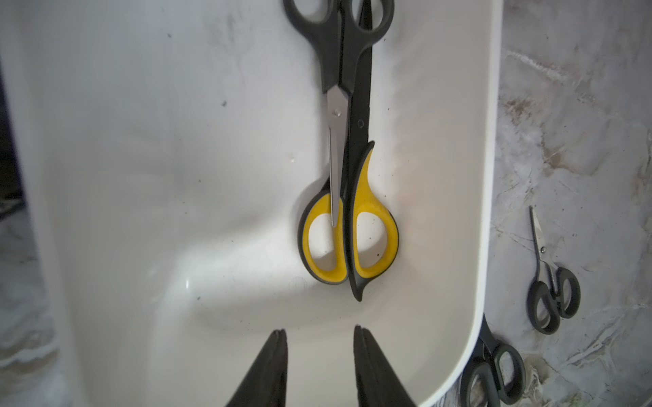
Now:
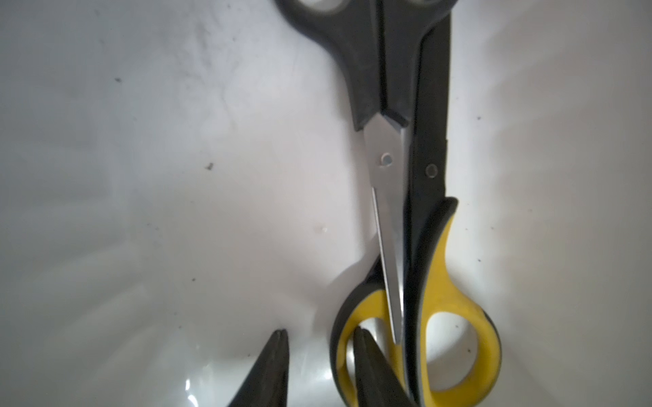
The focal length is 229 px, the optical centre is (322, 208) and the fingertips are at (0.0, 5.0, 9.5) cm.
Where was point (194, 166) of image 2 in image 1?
[214, 102]
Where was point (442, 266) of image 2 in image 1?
[365, 181]
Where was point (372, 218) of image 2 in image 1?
[327, 150]
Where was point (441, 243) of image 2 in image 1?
[364, 167]
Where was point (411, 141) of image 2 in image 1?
[350, 105]
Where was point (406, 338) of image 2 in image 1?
[345, 224]
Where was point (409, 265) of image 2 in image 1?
[347, 180]
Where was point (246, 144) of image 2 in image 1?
[249, 94]
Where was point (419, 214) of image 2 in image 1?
[353, 150]
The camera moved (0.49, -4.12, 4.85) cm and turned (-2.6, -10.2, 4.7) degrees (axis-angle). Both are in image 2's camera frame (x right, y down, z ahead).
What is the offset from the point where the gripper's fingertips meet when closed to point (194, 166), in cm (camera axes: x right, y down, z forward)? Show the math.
Same point in image 1: (214, 102)
Lens distortion: small, but non-square pixels can throw off triangulation
Depth ~ 8.0 cm
Right of the camera = (x - centre x) * depth / focal length = (194 - 322) * 8.0 / 229 = -4.5 cm
Down from the camera = (y - centre y) * depth / focal length = (166 - 208) * 8.0 / 229 = -1.5 cm
From the fingertips = (right, down, depth) - fingertips = (-4.5, -1.5, 8.0) - (0.0, 5.0, 9.5) = (-4.5, -6.5, -1.5) cm
Between the fingers? no
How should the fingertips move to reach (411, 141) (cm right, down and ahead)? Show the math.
Same point in image 1: (350, 105)
Lens distortion: small, but non-square pixels can throw off triangulation
Depth ~ 7.9 cm
Right of the camera = (x - centre x) * depth / focal length = (411 - 322) * 7.9 / 229 = 3.1 cm
Down from the camera = (y - centre y) * depth / focal length = (141 - 208) * 7.9 / 229 = -2.3 cm
From the fingertips = (right, down, depth) - fingertips = (3.1, -2.3, 7.9) - (0.0, 5.0, 9.5) = (3.1, -7.3, -1.6) cm
Between the fingers? no
